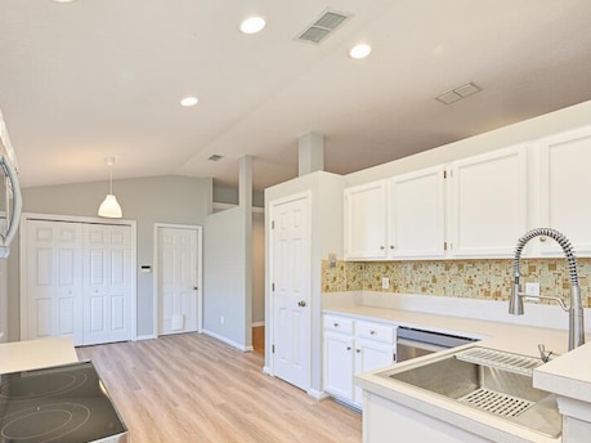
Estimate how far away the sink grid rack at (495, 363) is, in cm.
152.8
